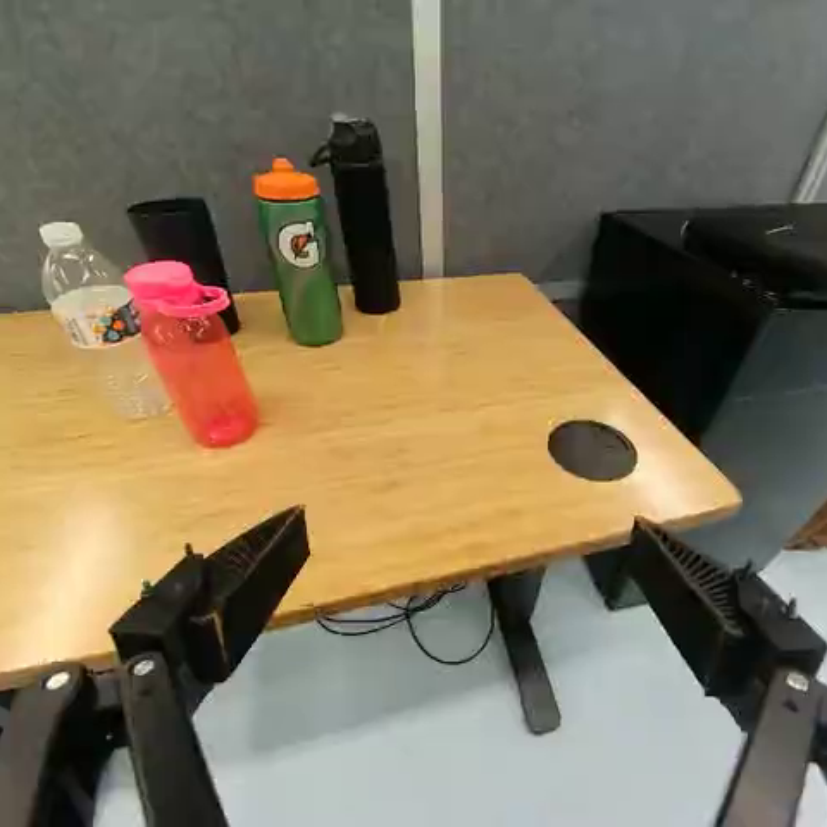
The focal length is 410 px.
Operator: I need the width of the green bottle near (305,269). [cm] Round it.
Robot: Looks like 6cm.
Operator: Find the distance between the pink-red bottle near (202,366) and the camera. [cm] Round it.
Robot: 36cm, roughly.
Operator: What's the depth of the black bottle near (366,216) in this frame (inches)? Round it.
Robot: That's 22in.
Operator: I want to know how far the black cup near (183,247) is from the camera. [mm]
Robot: Estimated at 504mm.
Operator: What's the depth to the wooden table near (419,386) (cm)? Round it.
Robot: 52cm from the camera.
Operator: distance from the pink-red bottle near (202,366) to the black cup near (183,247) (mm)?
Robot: It's about 248mm.
